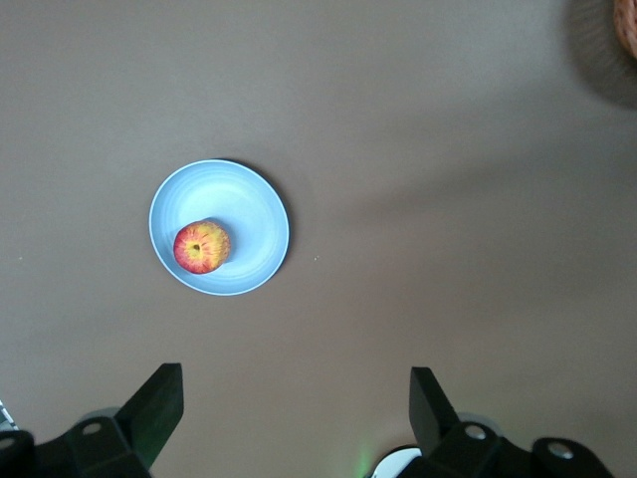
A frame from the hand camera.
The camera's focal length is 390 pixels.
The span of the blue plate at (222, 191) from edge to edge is 0.199 m.
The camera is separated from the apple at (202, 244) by 0.513 m.
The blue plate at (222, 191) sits 0.549 m from the camera.
